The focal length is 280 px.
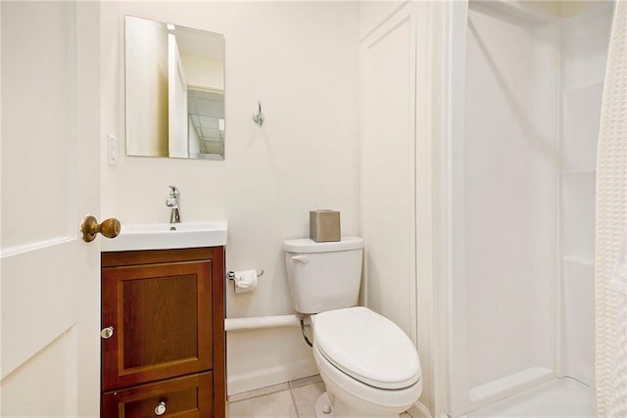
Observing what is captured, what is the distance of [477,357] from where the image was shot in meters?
1.31

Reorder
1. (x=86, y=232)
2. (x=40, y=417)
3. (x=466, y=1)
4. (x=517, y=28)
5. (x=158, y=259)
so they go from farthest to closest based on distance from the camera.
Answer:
(x=517, y=28)
(x=466, y=1)
(x=158, y=259)
(x=86, y=232)
(x=40, y=417)

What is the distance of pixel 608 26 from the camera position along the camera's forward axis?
135 cm

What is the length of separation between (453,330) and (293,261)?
0.73m

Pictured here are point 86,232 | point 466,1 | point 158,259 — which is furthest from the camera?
point 466,1

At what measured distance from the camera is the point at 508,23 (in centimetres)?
137

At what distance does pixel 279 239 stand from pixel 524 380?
139 cm

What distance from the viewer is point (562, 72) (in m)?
1.49

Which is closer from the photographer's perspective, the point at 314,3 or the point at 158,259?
the point at 158,259

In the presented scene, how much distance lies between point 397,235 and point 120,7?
1605 mm

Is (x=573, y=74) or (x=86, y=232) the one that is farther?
(x=573, y=74)

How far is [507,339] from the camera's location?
1396 mm

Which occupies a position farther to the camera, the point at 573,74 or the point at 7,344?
the point at 573,74

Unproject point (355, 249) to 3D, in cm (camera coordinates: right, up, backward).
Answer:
(21, -20, -142)

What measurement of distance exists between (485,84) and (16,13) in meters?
1.56

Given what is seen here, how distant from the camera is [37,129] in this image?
1.46 ft

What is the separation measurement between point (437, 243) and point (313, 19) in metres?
1.35

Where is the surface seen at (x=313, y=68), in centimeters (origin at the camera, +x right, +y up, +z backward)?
(0, 78, -155)

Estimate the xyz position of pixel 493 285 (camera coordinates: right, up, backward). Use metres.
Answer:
(0.87, -0.37, -1.35)

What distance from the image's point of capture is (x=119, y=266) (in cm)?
88

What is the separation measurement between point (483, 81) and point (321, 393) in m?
1.70

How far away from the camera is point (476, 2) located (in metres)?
1.26

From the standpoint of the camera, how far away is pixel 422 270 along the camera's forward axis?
3.99 ft
